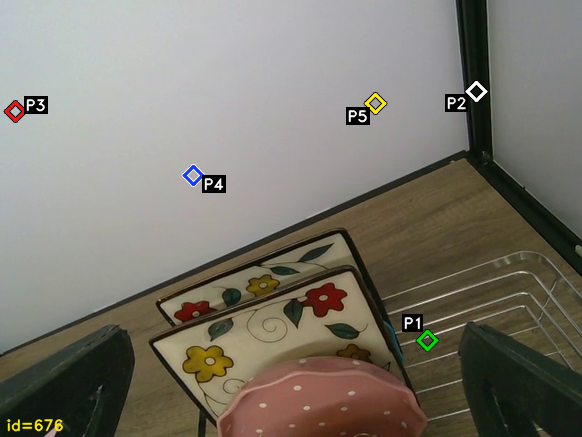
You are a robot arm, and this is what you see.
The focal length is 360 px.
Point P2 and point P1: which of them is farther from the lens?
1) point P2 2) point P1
1
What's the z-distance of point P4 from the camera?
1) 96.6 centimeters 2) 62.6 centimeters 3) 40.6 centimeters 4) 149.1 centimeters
2
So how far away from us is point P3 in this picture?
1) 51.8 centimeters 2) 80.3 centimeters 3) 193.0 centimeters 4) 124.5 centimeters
1
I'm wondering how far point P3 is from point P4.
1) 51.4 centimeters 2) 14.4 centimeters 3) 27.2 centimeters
3
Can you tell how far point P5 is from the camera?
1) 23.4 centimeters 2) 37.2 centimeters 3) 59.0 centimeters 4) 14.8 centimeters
3
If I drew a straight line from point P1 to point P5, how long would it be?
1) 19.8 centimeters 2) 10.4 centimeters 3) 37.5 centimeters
3
